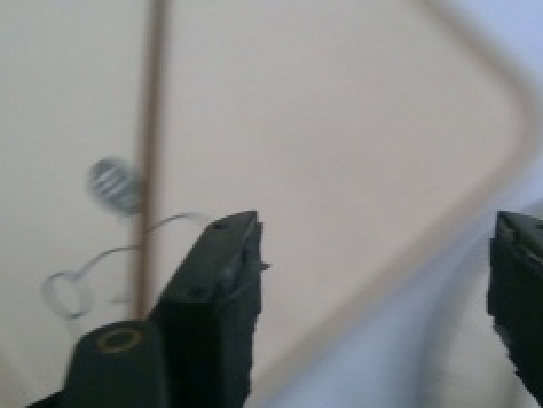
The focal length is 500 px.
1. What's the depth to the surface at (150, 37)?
264 millimeters
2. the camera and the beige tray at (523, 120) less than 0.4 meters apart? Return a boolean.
true
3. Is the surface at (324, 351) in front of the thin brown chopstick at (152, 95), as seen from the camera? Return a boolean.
true
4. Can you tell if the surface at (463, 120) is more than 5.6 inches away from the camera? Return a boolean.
true
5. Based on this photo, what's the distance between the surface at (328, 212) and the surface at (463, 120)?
82 millimeters
